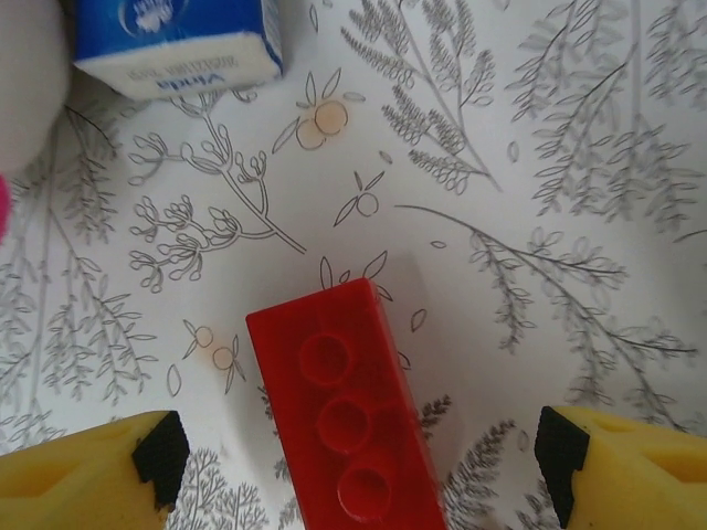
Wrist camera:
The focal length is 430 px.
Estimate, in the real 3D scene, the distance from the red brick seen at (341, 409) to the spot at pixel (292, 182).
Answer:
roughly 6.8 cm
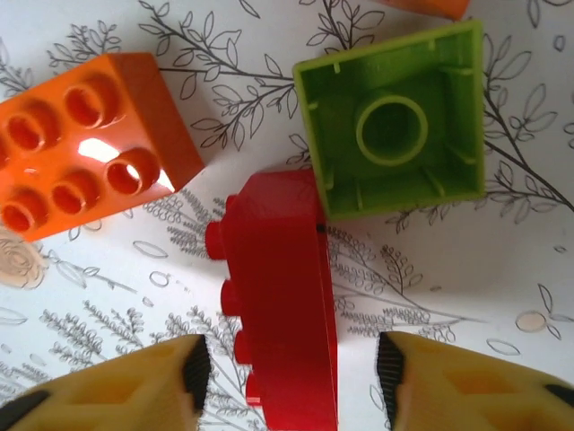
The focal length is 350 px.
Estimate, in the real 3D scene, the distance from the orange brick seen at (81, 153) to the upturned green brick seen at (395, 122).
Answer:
roughly 7.2 cm
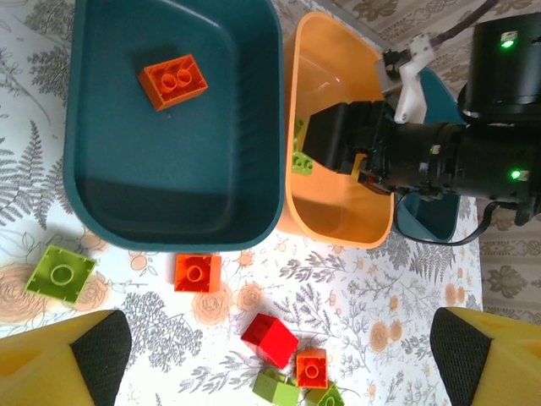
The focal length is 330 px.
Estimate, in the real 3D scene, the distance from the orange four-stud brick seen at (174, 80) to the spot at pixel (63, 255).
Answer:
roughly 16.3 cm
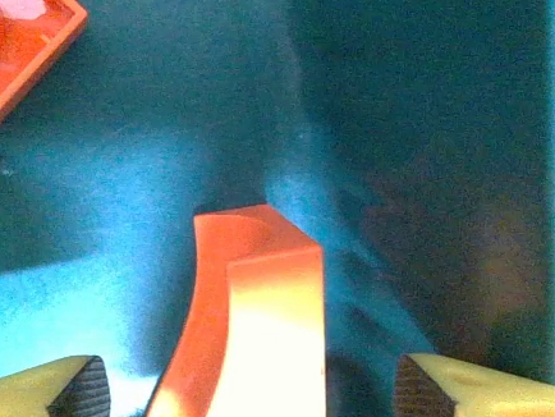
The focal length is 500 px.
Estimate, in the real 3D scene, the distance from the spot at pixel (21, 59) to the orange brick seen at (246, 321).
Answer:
roughly 6.7 cm
